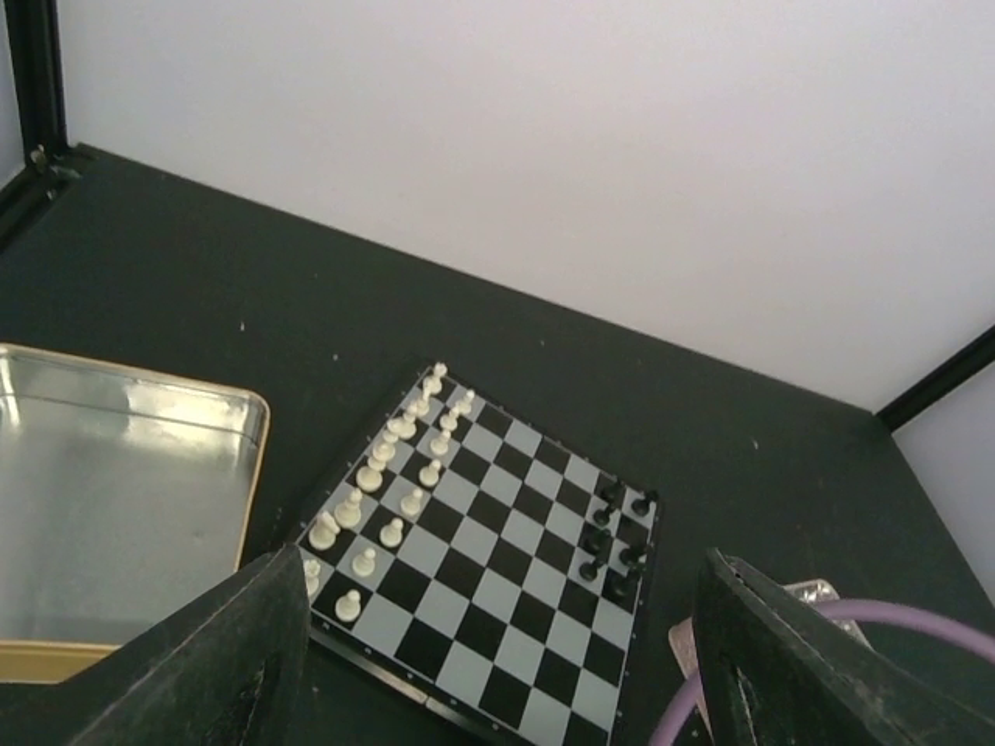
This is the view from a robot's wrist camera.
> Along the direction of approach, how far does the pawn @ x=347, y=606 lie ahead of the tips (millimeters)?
222 mm
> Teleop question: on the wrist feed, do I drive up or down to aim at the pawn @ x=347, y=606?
Down
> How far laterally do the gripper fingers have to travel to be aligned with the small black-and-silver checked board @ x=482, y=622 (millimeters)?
17 mm to the left
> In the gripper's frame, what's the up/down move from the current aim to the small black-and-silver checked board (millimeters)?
276 mm down
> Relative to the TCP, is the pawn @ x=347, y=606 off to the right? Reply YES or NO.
NO
